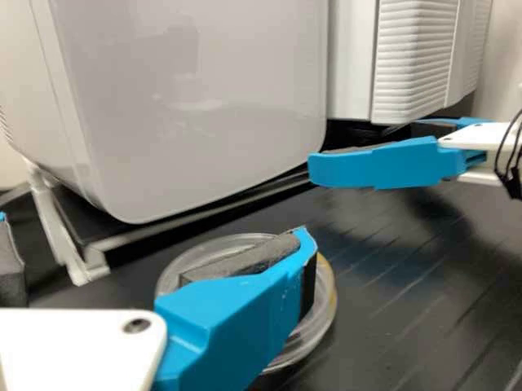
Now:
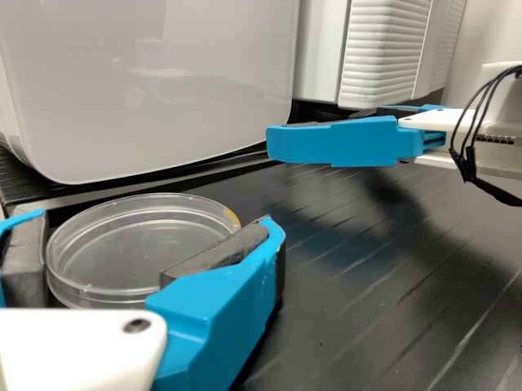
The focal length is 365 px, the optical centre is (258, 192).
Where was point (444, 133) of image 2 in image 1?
[486, 151]
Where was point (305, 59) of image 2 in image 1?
[336, 79]
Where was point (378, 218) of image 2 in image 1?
[427, 236]
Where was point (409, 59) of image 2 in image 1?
[440, 69]
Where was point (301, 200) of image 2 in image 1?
[349, 221]
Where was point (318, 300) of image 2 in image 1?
[380, 324]
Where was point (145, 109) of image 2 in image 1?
[195, 148]
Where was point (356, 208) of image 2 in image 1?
[403, 227]
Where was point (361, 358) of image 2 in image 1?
[429, 379]
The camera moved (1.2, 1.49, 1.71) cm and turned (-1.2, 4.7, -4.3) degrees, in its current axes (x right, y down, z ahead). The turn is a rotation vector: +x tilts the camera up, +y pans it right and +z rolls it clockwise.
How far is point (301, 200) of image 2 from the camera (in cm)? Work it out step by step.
Match in image 1: (349, 221)
Lens distortion: small
Without the rotation = (349, 221) rotated by (1.2, -4.7, 4.3) degrees = (316, 218)
Shift in y = 218 - 200 = 18 px
Pixels from centre = 218 - 192 = 26 px
Depth = (focal length · move down - pixels from centre · move ahead) / shift = (365 · 1.49 - 26 · 1.71) / 18 = (543.85 - 44.46) / 18 = 499.39 / 18 = 27.7 cm
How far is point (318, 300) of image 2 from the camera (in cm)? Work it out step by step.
Match in image 1: (380, 324)
Lens distortion: small
Without the rotation = (380, 324) rotated by (1.2, -4.7, 4.3) degrees = (337, 320)
Shift in y = 320 - 300 = 20 px
Pixels from centre = 320 - 192 = 128 px
Depth = (focal length · move down - pixels from centre · move ahead) / shift = (365 · 1.49 - 128 · 1.71) / 20 = (543.85 - 218.88) / 20 = 324.97 / 20 = 16.2 cm
